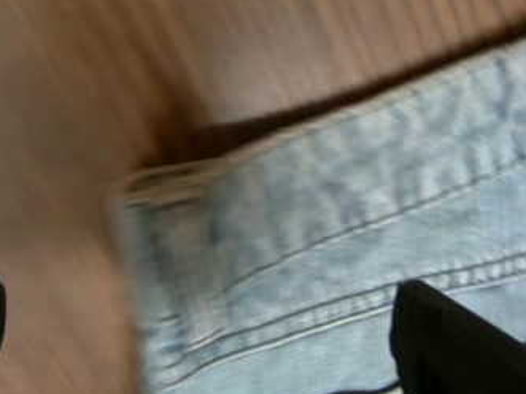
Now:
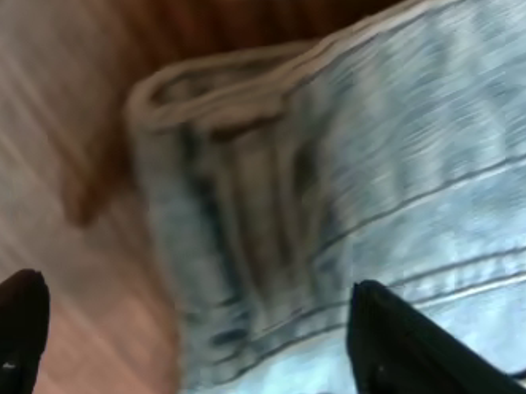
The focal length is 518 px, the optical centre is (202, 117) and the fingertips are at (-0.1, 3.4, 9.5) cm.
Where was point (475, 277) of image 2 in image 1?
[340, 312]
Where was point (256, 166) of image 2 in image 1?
[187, 226]
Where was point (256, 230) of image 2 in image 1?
[187, 268]
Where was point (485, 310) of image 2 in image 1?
[351, 338]
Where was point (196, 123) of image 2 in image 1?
[149, 201]
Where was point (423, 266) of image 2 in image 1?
[304, 303]
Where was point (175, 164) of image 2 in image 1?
[138, 226]
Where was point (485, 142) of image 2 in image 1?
[329, 217]
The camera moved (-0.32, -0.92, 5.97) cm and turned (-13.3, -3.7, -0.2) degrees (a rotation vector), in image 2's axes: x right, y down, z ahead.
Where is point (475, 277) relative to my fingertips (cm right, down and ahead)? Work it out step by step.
In image 1: (340, 312)
Lens distortion: small
Without the rotation = (340, 312) rotated by (13.3, 3.7, 0.2) degrees = (367, 186)
Parallax in x = 367 - 475 = -108 px
Pixels from centre = 367 - 202 = 165 px
Depth = (focal length * move right - pixels from centre * move ahead) / parallax = (518 * (-0.32) - 165 * 5.97) / (-108) = (-165.76 - 985.05) / (-108) = -1150.81 / (-108) = 10.7 cm
Right of the camera = (x - centre x) * depth / focal length = (475 - 202) * 10.7 / 518 = 5.6 cm
Down from the camera = (y - centre y) * depth / focal length = (277 - 117) * 10.7 / 518 = 3.3 cm
From the fingertips = (right, down, depth) - fingertips = (5.6, 3.3, 10.7) - (-0.1, 3.4, 9.5) = (5.7, -0.1, 1.2) cm
Would closing now pinch that exact spot? no
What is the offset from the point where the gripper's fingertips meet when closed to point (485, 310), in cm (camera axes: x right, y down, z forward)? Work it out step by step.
In image 1: (351, 338)
Lens distortion: small
Without the rotation = (351, 338) rotated by (13.3, 3.7, 0.2) degrees = (376, 210)
Parallax in x = 376 - 485 = -109 px
Pixels from centre = 376 - 202 = 174 px
Depth = (focal length * move right - pixels from centre * move ahead) / parallax = (518 * (-0.32) - 174 * 5.97) / (-109) = (-165.76 - 1038.78) / (-109) = -1204.54 / (-109) = 11.1 cm
Right of the camera = (x - centre x) * depth / focal length = (485 - 202) * 11.1 / 518 = 6.1 cm
Down from the camera = (y - centre y) * depth / focal length = (310 - 117) * 11.1 / 518 = 4.1 cm
From the fingertips = (right, down, depth) - fingertips = (6.1, 4.1, 11.1) - (-0.1, 3.4, 9.5) = (6.2, 0.7, 1.6) cm
Would closing now pinch that exact spot? no
